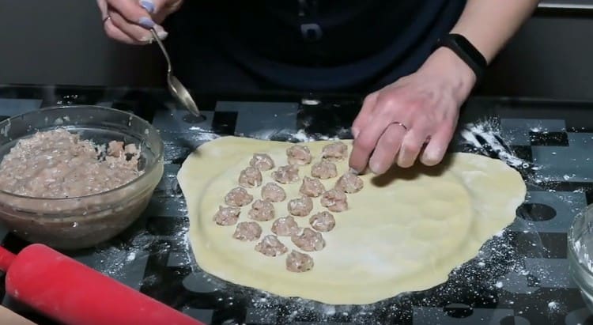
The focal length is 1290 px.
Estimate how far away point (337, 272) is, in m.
1.493
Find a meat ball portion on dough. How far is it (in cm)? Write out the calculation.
Position in the image: (308, 240)
Opposite edges: (290, 237), (324, 243)
Size in pixels = √((324 - 290)² + (243 - 237)²) = 35 px
Physical size ≈ 4.1 cm
Distance from the camera = focal length · physical size / size in pixels = 1290 · 4.1 / 35 = 151.1 cm
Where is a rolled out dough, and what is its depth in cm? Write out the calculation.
Position in the image: (363, 234)
Opposite edges: (190, 224), (512, 220)
Size in pixels = √((512 - 190)² + (224 - 220)²) = 322 px
Physical size ≈ 38.9 cm
Distance from the camera = focal length · physical size / size in pixels = 1290 · 38.9 / 322 = 155.8 cm
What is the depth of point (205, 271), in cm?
150.0
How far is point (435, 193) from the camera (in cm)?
161.0
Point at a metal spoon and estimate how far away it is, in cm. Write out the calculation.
Position in the image: (176, 83)
Opposite edges: (150, 28), (196, 115)
Size in pixels = √((196 - 150)² + (115 - 28)²) = 98 px
Physical size ≈ 12.8 cm
Distance from the camera = focal length · physical size / size in pixels = 1290 · 12.8 / 98 = 168.5 cm
